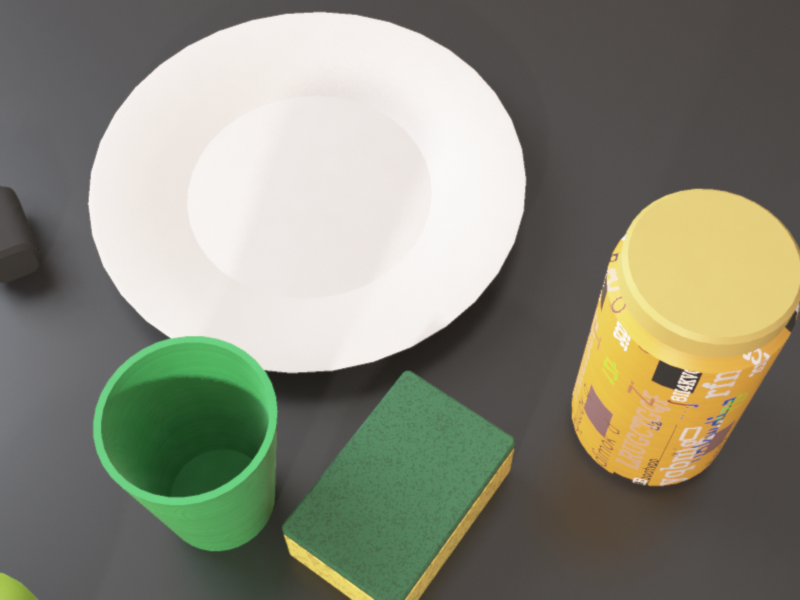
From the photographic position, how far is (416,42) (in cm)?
65.7

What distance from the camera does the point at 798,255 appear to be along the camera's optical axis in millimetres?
436

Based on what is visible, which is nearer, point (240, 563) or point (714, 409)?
point (714, 409)

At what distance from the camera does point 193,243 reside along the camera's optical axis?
0.609 meters

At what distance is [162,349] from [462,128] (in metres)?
0.233

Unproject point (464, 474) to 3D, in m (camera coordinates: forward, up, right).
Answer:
(0.512, -0.077, 0.028)

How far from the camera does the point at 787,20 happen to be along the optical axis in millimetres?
686

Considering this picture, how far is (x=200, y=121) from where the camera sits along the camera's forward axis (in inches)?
25.38

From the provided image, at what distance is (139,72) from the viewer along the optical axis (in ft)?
2.207

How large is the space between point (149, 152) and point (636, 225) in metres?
0.297

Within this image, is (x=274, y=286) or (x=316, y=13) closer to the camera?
(x=274, y=286)

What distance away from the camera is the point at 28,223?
0.610 meters

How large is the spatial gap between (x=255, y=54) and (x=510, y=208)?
17.7cm

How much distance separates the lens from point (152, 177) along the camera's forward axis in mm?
623

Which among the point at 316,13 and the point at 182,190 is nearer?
the point at 182,190

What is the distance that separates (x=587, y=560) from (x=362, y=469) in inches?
4.40

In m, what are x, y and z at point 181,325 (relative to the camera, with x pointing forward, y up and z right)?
(0.572, -0.013, -0.107)
